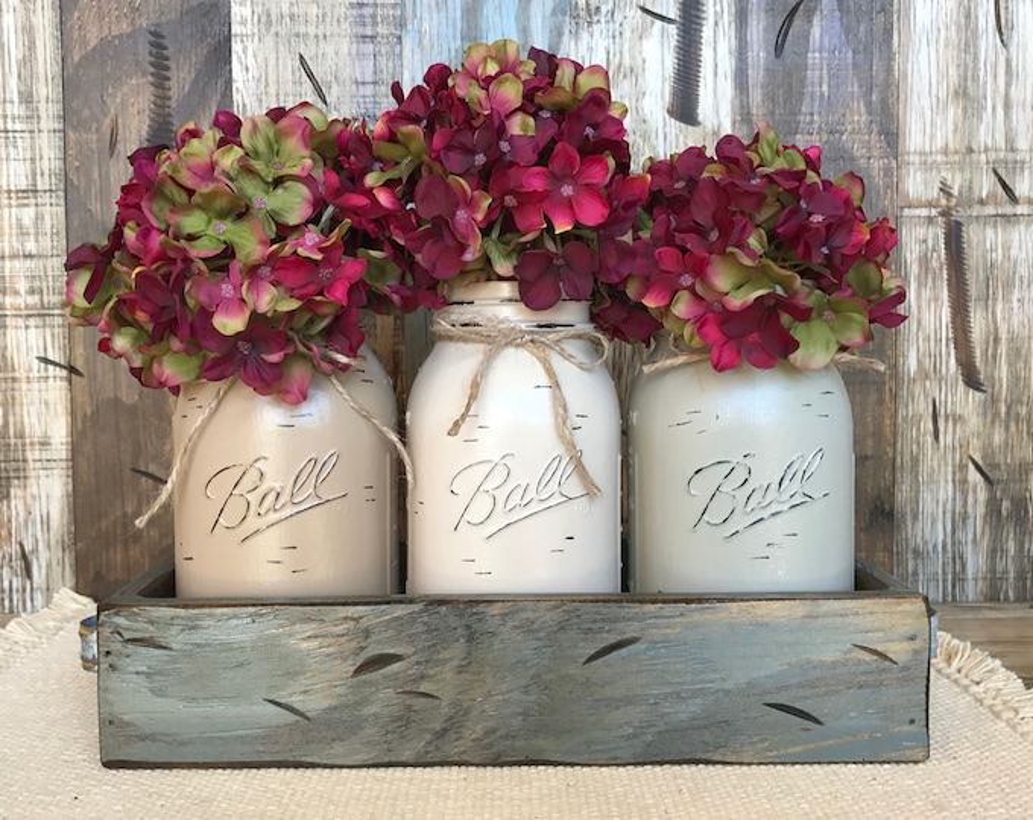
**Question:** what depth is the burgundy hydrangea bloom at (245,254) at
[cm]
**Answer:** ~65.2 centimetres

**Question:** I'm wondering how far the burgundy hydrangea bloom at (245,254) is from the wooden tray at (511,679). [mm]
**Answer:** ~211 millimetres

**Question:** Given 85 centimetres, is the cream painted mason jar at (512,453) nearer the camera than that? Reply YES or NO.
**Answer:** YES

